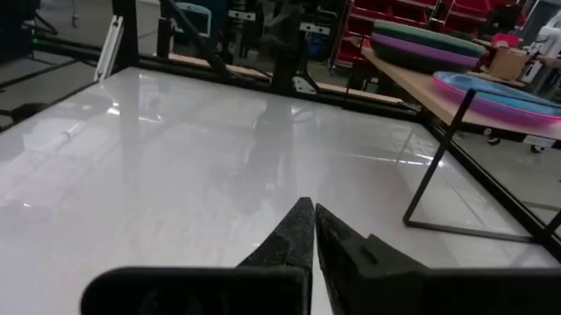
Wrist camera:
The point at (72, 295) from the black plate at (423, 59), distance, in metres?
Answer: 0.522 m.
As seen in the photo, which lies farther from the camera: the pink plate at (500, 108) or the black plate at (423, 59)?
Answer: The black plate.
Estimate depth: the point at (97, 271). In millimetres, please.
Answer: 230 mm.
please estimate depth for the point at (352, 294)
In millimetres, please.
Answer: 63 mm.
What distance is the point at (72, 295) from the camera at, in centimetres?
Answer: 21.1 cm.
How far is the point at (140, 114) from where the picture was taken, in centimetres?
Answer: 46.3 cm.
